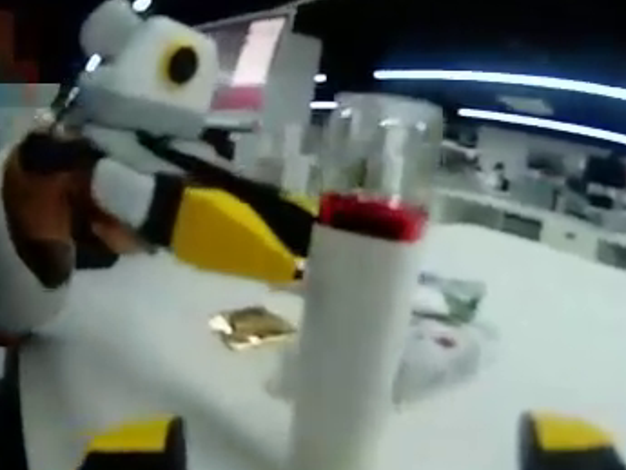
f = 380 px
what is distance of the point at (218, 233) to the camera
In centimeters, please. Roughly is fine. Number only.
14

Please tell me the depth of the point at (360, 369) as seen from the camera. In centimeters, please. Roughly is fine. Number only.
13

How far off is the point at (185, 327) from whoever took this picture (centimeters)? Roughly is fine. Number only.
29

Tell me how far it is between the point at (218, 233) and the point at (547, 113). In centimeters, please. Roughly is fine. Number only.
519

How far back from the lens is the point at (547, 113) (centimeters)? Roughly is fine. Number only.
405

Of the two, the point at (88, 100) and the point at (285, 389), which is closest to the camera?
point at (88, 100)

distance the point at (185, 327) and the point at (88, 100)
In centimeters, please. Roughly is fine. Number only.
19

Given 9 cm, is the point at (80, 436) nearer the camera than that?
no

